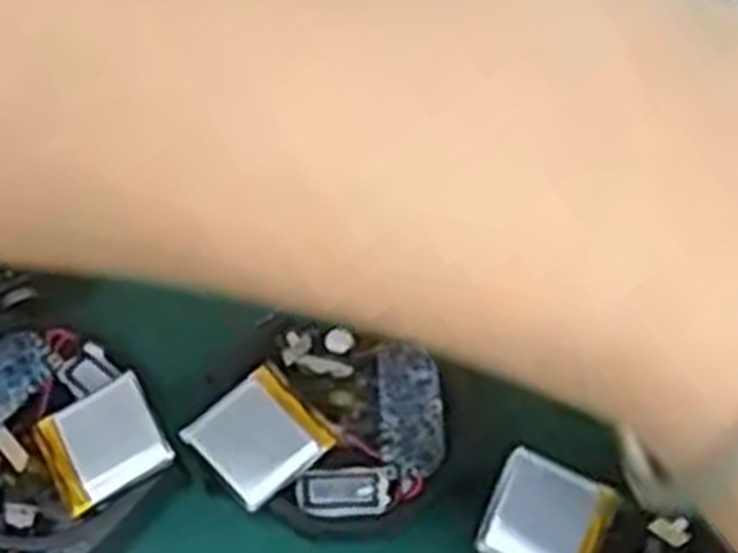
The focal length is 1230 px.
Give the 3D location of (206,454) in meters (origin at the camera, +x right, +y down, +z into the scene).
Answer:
(-0.032, 0.035, 0.236)

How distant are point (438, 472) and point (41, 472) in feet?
0.26

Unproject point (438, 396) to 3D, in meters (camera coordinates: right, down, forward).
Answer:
(0.014, 0.024, 0.247)

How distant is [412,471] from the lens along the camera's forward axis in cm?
24.1

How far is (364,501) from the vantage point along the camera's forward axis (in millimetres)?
241

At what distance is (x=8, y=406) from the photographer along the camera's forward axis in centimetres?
24.5

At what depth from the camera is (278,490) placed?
235mm

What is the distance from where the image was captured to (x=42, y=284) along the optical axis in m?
0.26

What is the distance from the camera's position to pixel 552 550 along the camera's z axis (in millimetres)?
231

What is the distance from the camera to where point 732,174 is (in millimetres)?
130

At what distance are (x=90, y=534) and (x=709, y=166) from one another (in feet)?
0.49

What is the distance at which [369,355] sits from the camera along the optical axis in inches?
10.00

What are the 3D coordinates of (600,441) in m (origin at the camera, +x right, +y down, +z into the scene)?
(0.046, 0.033, 0.248)

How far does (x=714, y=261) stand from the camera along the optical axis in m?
0.13
